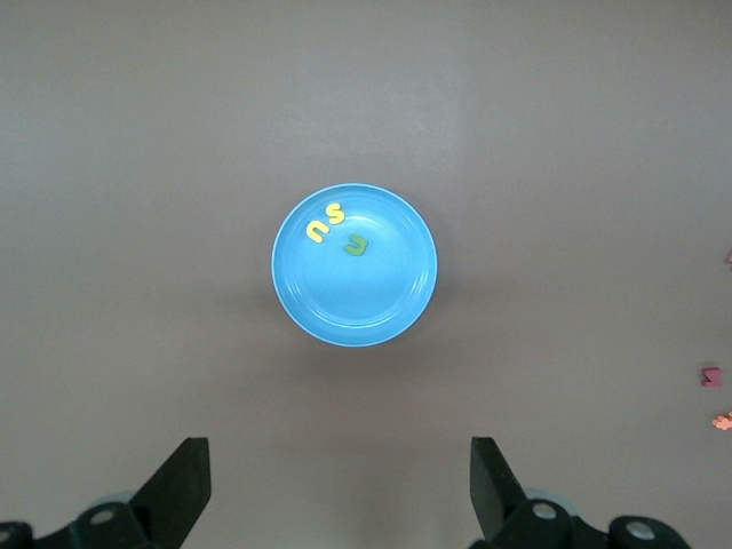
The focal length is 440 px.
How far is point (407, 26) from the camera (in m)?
0.500
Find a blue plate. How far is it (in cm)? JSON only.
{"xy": [372, 302], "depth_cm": 55.3}
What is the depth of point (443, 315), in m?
0.563
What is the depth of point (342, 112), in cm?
51.8
